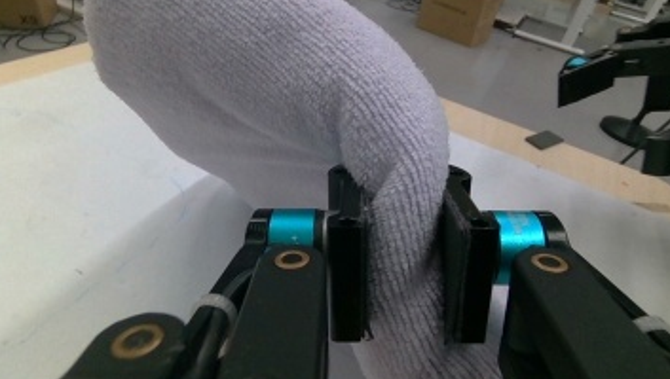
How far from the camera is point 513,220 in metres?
0.081

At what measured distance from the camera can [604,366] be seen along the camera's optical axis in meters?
0.048

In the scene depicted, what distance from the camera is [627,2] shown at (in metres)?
4.109

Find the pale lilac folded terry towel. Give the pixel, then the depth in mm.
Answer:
(266, 91), 98 mm

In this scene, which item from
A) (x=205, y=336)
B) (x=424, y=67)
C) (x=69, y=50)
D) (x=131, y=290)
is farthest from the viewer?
(x=424, y=67)

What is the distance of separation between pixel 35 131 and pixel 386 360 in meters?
0.294

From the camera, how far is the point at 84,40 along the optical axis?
1.807 m

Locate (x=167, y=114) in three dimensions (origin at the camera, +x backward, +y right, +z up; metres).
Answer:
(-0.138, -0.055, 0.025)

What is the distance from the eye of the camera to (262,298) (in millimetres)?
61

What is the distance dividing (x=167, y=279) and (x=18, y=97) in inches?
8.35

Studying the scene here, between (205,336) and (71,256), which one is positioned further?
(71,256)

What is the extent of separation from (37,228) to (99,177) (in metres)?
0.047

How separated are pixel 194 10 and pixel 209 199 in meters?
0.170

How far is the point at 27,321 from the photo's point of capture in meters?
0.182

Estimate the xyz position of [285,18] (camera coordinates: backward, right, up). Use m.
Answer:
(-0.093, -0.011, 0.039)

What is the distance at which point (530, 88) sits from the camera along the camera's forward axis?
2243 mm

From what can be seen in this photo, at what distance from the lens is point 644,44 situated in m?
0.241

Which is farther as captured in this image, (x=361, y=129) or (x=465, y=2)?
(x=465, y=2)
